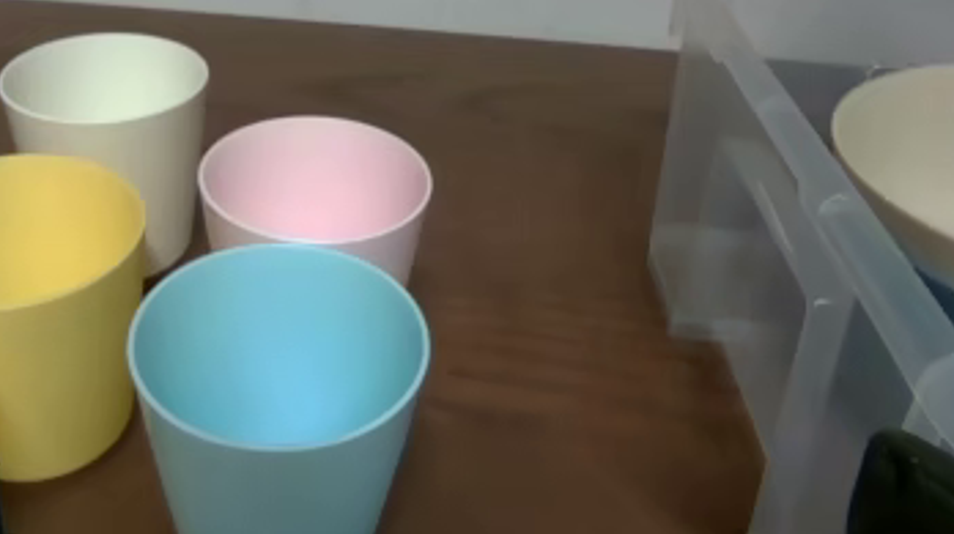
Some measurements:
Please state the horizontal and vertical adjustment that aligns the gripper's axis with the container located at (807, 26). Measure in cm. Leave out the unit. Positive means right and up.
16.6, -3.7

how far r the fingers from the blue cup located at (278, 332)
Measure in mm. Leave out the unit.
182

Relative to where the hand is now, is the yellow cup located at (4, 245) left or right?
left

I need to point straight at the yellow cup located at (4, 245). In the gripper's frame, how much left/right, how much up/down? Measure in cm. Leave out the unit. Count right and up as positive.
-13.5, -8.1

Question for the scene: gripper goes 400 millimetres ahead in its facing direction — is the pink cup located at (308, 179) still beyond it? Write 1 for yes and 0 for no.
0

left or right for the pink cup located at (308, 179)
left

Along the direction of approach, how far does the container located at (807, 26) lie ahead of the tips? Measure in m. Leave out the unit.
0.290

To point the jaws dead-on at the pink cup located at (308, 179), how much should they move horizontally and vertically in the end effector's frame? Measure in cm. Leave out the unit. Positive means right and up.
-3.8, -7.8

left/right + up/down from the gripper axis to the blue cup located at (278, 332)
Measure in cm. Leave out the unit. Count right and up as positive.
-4.0, -9.2

